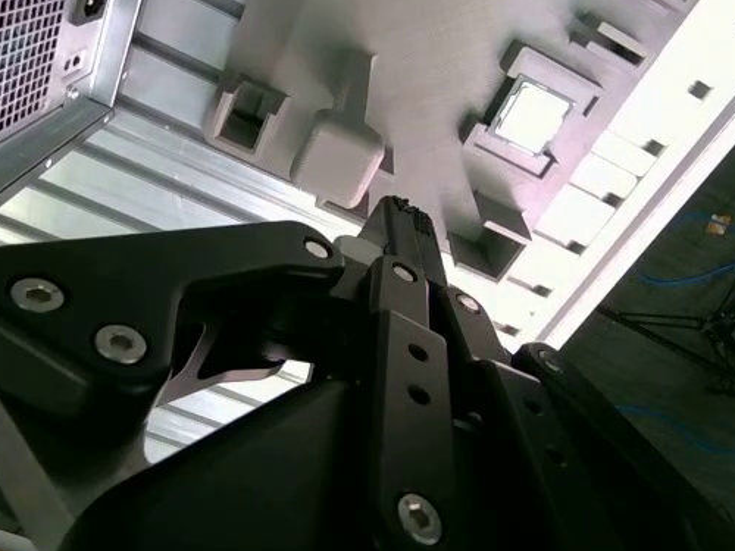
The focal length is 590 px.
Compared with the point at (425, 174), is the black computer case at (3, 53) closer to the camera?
yes
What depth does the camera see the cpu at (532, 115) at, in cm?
33.4
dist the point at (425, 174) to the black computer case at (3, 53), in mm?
232
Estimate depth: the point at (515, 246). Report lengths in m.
0.357
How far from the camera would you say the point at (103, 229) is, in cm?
40.1
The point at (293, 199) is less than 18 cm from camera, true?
no
